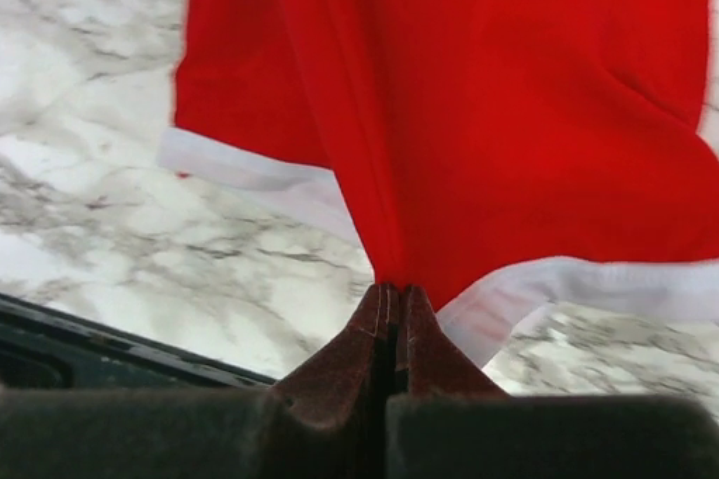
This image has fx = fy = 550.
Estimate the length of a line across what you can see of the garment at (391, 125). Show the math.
Real size ≈ 22.0 cm
Edges: (174, 125), (697, 125)
Size in pixels = 697 - 174 = 523 px
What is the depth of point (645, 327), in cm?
24.7
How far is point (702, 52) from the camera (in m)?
0.202
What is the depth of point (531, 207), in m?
0.216
